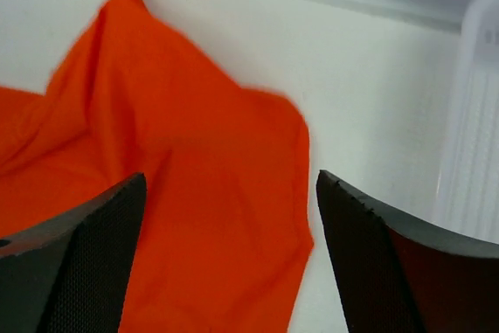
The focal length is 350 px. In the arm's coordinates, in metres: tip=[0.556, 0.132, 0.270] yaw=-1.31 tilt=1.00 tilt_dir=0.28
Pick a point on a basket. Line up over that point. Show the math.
Basket: at (481, 149)
Where the gripper would land: (241, 170)
Gap right in the picture ≈ 0.272 m
Gap up in the picture ≈ 0.022 m
Picture right, in the arm's axes = (cos(yaw), sin(yaw)) = (cos(-1.31), sin(-1.31)) = (0.258, -0.966)
Picture up, in the arm's axes = (-sin(yaw), cos(yaw)) = (0.966, 0.258)
Move = gap right × picture right + gap up × picture up = 0.272 × (0.258, -0.966) + 0.022 × (0.966, 0.258) = (0.091, -0.257) m
Goal = tip + move = (0.556, 0.132) + (0.091, -0.257) = (0.647, -0.125) m
Length of the move = √(0.091² + (-0.257)²) = 0.273 m
Lined up to begin with (within 0.02 m)? 0.273 ≥ 0.02, so no
